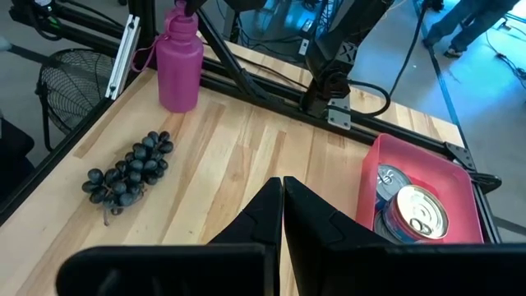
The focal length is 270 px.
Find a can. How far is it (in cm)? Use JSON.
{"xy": [415, 215], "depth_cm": 39.5}
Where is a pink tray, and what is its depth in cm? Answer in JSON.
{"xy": [436, 173], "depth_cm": 53.5}
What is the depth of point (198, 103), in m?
0.527
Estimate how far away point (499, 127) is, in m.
2.429
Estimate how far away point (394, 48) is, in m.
2.942
